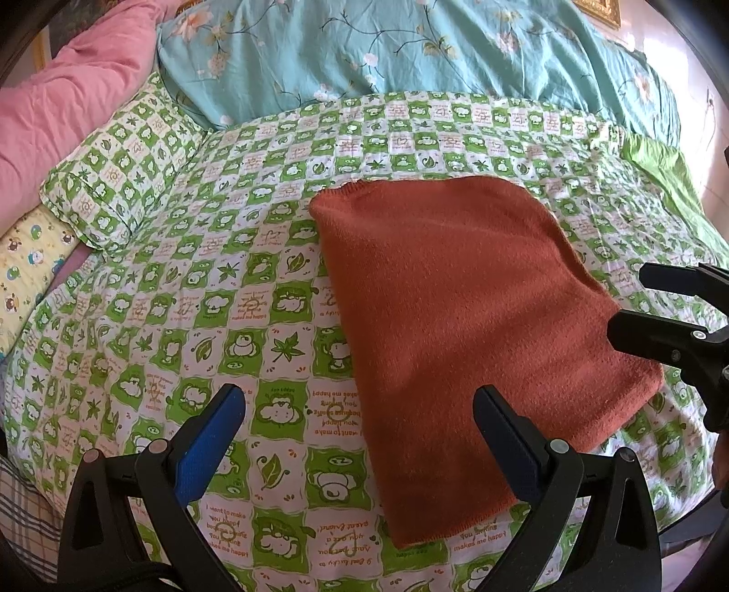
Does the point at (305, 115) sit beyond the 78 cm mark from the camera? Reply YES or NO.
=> NO.
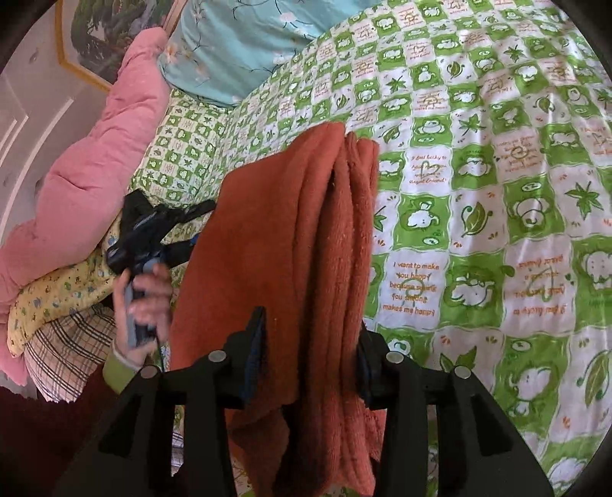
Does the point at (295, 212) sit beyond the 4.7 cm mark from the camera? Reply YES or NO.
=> YES.
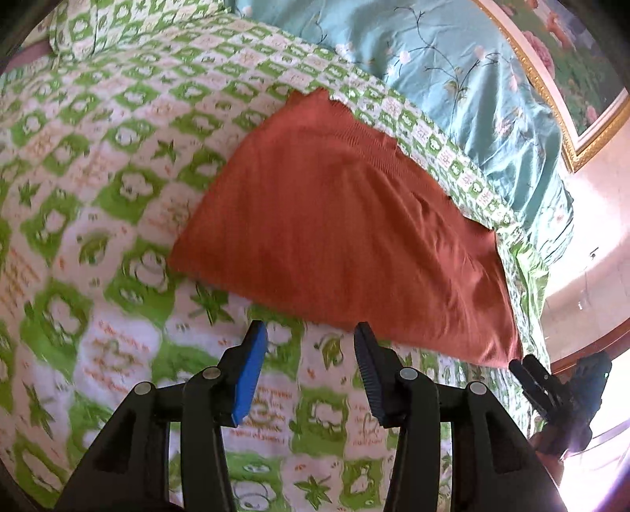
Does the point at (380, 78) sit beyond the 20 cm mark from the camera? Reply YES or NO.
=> YES.
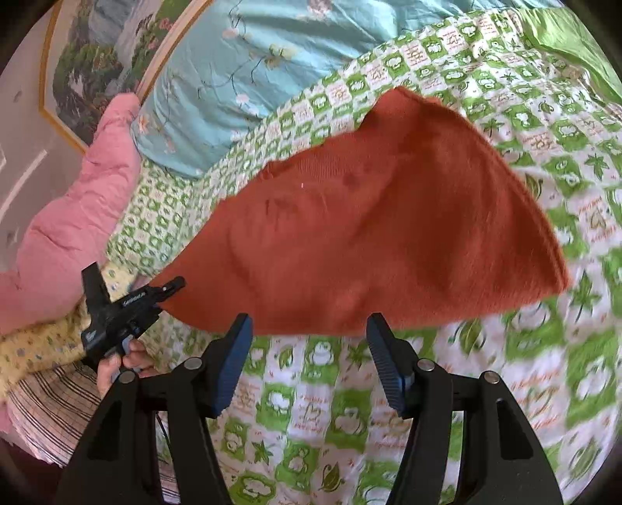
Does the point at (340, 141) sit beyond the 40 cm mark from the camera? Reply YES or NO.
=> NO.
